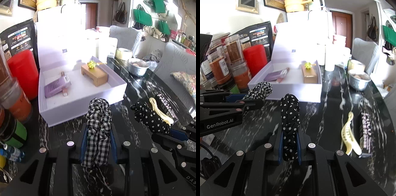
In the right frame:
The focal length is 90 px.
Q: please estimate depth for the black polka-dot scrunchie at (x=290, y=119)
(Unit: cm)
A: 11.0 centimetres.
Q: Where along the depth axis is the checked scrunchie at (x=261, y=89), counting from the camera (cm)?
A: 15.7 centimetres.
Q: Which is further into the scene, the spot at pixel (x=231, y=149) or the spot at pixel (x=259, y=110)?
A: The spot at pixel (x=259, y=110).
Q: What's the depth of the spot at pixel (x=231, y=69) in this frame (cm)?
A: 26.3 centimetres.
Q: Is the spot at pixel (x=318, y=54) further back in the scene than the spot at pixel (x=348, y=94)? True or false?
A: True.
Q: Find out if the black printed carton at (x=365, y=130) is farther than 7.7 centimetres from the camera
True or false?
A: True.
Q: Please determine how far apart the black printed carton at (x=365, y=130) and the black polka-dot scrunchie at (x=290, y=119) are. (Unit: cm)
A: 17.8 centimetres.
